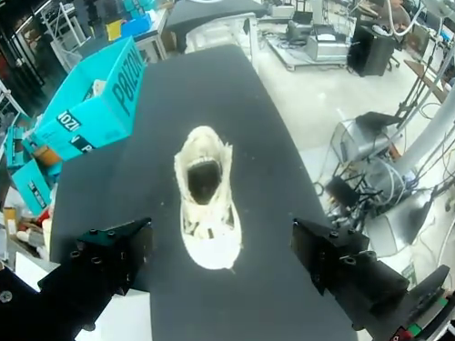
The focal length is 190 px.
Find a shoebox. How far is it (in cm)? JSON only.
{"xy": [83, 121], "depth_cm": 39.1}
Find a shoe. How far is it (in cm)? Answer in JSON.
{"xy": [208, 215], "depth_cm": 26.0}
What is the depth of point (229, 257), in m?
0.257
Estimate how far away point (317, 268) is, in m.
0.068
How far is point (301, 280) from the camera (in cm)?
24.9
